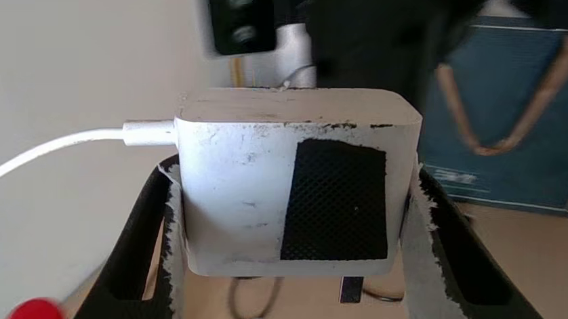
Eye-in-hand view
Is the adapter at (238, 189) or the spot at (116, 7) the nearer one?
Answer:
Depth-wise, of the adapter at (238, 189) and the spot at (116, 7), the nearer is the adapter at (238, 189).
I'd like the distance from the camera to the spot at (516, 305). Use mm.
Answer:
The estimated depth of the spot at (516, 305) from the camera is 84 millimeters.
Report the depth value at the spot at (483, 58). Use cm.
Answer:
The spot at (483, 58) has a depth from the camera of 54.0 centimeters.
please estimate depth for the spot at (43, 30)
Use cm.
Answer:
The estimated depth of the spot at (43, 30) from the camera is 42.8 centimeters.
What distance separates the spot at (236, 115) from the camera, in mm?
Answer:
The estimated depth of the spot at (236, 115) from the camera is 110 millimeters.
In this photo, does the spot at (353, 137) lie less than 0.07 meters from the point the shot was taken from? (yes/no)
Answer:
no
